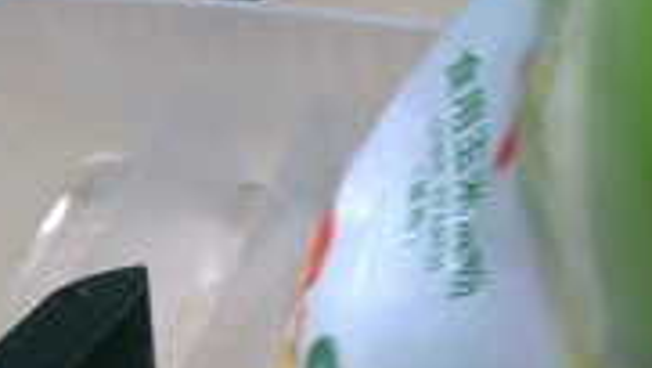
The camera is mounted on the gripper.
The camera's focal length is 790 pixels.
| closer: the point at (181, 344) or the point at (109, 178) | the point at (181, 344) |
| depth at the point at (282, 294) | 28 centimeters |
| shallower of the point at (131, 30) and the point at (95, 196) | the point at (131, 30) |
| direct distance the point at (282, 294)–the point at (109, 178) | 12 centimeters |
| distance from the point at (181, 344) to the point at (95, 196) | 9 centimeters |
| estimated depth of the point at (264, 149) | 32 centimeters |
